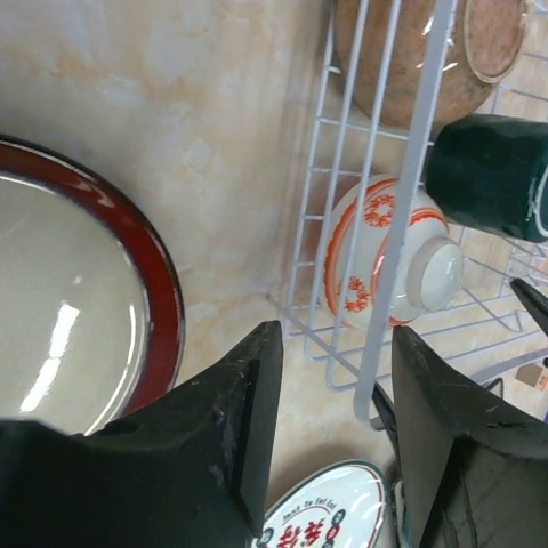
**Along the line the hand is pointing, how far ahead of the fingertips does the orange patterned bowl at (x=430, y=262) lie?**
Approximately 12.3 cm

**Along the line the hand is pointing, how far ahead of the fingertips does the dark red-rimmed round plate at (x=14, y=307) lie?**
Approximately 5.2 cm

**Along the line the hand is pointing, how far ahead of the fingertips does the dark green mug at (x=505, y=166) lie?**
Approximately 18.8 cm

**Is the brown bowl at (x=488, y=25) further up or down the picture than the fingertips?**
Up

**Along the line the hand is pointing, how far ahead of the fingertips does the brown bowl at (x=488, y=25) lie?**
Approximately 19.9 cm

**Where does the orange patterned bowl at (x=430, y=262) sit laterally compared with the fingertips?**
6.0 cm to the right

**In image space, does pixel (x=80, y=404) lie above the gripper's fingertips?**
No

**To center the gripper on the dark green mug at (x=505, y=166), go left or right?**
Right

